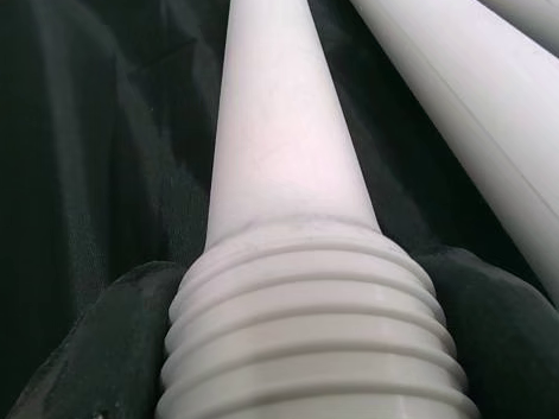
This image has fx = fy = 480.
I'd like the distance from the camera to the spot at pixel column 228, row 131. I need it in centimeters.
10.6
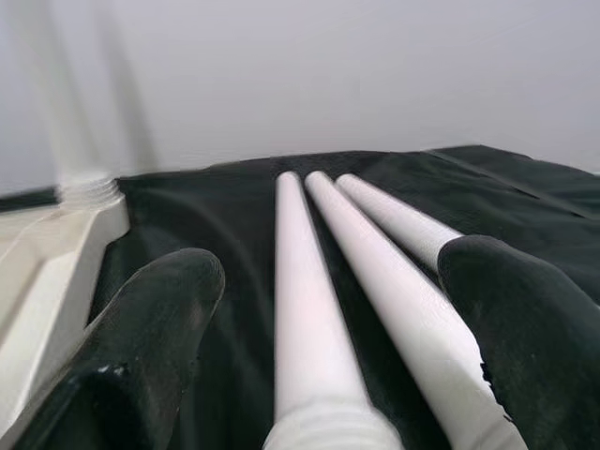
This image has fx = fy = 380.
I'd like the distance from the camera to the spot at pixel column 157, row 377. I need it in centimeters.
6.4
